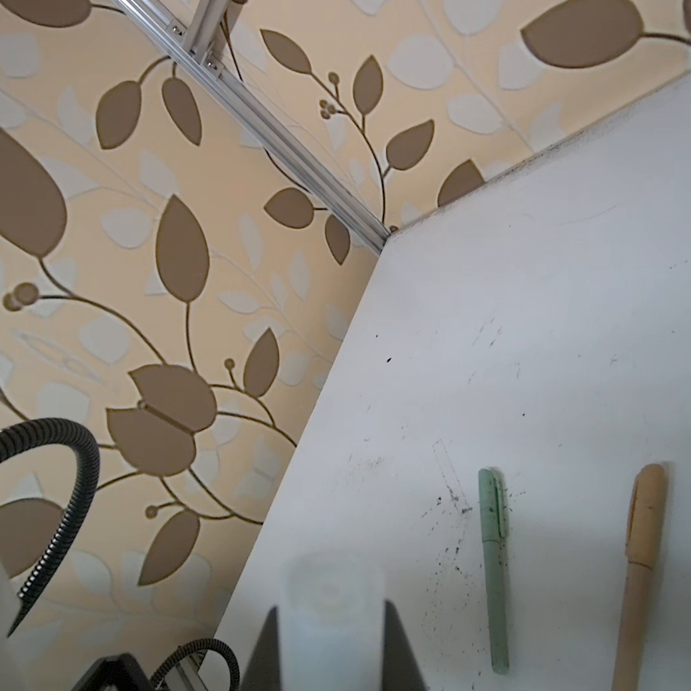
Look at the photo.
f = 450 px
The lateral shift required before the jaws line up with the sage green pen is 4.8 in right.
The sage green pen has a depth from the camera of 12.7 in.
